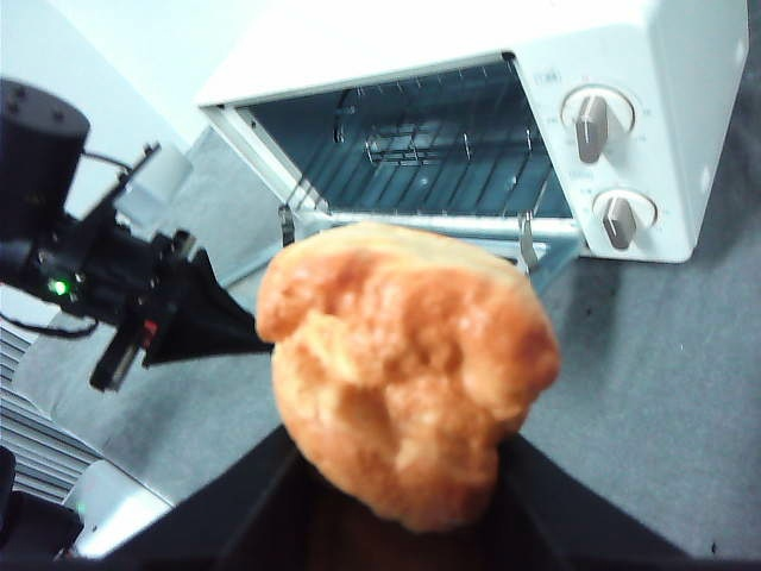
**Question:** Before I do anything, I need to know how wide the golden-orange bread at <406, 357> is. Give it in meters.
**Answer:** approx. 0.048 meters

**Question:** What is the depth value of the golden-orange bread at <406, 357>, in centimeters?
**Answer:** approx. 8.1 centimeters

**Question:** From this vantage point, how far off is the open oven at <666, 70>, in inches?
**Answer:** approx. 9.9 inches

